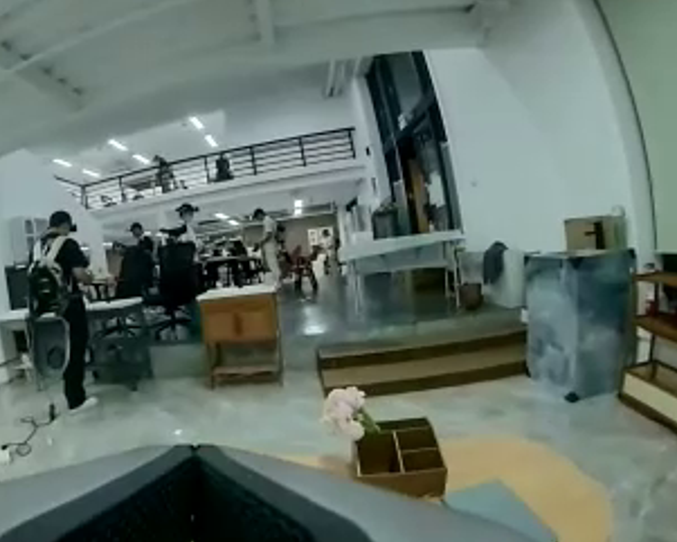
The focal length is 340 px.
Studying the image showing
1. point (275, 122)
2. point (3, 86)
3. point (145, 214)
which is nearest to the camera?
point (3, 86)

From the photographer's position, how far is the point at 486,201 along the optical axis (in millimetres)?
3411

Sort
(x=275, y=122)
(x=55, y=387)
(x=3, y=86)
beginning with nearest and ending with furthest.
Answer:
(x=3, y=86) → (x=55, y=387) → (x=275, y=122)

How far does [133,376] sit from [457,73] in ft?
13.798

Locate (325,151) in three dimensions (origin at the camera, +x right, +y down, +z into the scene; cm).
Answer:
(-14.2, -184.0, 531.1)

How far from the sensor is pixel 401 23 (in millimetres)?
2641

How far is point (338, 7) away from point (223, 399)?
3046 millimetres

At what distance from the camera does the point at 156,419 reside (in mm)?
1854

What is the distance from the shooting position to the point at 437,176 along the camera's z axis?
4.919 meters

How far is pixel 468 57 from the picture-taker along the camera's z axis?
3.048 meters

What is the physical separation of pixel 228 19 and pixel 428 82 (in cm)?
309.6

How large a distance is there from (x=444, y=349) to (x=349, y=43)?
2444 mm

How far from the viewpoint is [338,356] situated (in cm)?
254.4

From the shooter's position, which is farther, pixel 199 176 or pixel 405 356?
pixel 199 176

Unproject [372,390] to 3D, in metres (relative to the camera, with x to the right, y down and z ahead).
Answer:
(0.243, 0.759, 2.239)

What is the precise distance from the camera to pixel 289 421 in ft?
6.285

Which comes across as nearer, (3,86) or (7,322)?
(3,86)

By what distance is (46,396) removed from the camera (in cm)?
201.6

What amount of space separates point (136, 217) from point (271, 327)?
3.431 m

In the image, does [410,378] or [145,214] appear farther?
[145,214]

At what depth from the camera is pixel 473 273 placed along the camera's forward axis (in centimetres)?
342.2

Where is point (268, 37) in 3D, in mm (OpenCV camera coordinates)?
(-401, -1801, 2341)

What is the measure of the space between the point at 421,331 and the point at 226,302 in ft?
5.088
